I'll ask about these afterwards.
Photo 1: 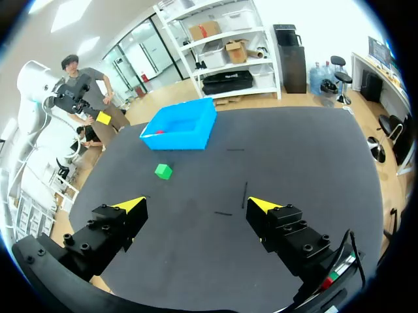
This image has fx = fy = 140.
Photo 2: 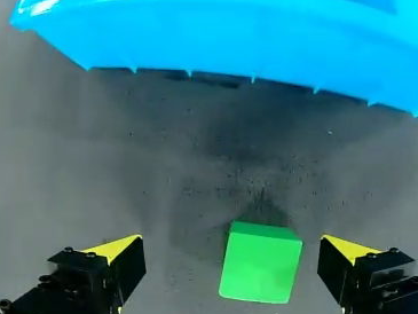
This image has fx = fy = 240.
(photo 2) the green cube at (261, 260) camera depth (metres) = 0.088
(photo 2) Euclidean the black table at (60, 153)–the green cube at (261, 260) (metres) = 0.133
